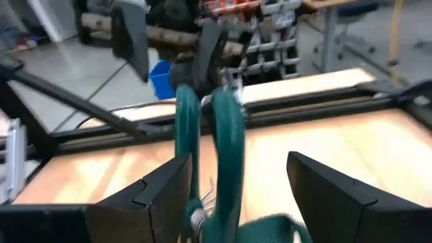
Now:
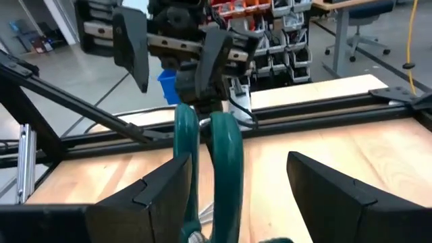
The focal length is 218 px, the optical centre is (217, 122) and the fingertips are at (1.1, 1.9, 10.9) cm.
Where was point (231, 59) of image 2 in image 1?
[226, 53]
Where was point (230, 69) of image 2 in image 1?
[225, 63]
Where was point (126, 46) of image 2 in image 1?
[125, 38]
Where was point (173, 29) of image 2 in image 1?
[171, 21]
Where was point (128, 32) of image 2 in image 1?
[127, 23]
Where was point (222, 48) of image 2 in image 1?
[218, 41]
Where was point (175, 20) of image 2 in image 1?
[173, 12]
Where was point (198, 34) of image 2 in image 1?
[194, 27]
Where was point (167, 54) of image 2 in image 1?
[165, 46]
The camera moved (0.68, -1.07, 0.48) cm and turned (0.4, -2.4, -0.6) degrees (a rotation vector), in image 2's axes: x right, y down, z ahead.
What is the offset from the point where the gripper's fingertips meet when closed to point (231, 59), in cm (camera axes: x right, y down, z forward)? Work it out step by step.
Match in image 1: (226, 53)
Lens distortion: small
Corrected for the turn = (226, 53) rotated by (-0.4, 2.4, 0.6) degrees = (236, 55)
Shift in x = 236 - 231 = 5 px, too small to triangulate
Depth ≈ 26.4 cm
Right of the camera = (x - centre x) · depth / focal length = (231 - 217) · 26.4 / 218 = 1.7 cm
Down from the camera = (y - centre y) · depth / focal length = (59 - 122) · 26.4 / 218 = -7.6 cm
Offset = (right, down, depth) - fingertips = (1.7, -7.6, 26.4) - (1.1, 1.9, 10.9) = (0.6, -9.5, 15.5) cm
Would the fingertips close on that exact spot? no
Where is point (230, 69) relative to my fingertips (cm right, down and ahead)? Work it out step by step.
Match in image 1: (225, 63)
Lens distortion: small
Corrected for the turn = (225, 63) rotated by (-0.4, 2.4, 0.6) degrees = (235, 65)
Shift in x = 235 - 230 = 5 px, too small to triangulate
Depth ≈ 27.2 cm
Right of the camera = (x - centre x) · depth / focal length = (230 - 217) · 27.2 / 218 = 1.6 cm
Down from the camera = (y - centre y) · depth / focal length = (69 - 122) · 27.2 / 218 = -6.6 cm
Offset = (right, down, depth) - fingertips = (1.6, -6.6, 27.2) - (1.1, 1.9, 10.9) = (0.5, -8.5, 16.3) cm
Would the fingertips close on that exact spot? no
